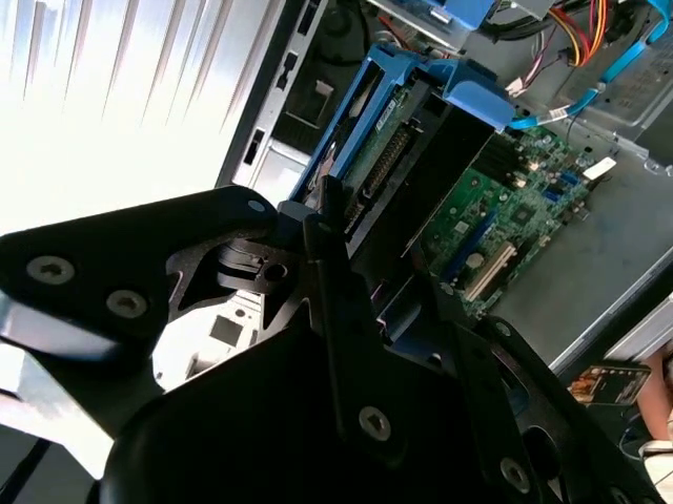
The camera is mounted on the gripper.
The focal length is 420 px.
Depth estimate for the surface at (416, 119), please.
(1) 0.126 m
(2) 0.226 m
1
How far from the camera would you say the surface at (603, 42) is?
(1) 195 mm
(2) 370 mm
2
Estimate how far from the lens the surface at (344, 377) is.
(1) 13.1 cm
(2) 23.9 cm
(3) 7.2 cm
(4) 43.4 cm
3
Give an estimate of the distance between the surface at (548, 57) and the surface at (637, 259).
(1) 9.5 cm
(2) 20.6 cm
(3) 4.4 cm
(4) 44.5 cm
2
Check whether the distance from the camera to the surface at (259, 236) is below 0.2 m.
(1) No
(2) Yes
2
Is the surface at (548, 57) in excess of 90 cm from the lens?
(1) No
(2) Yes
1
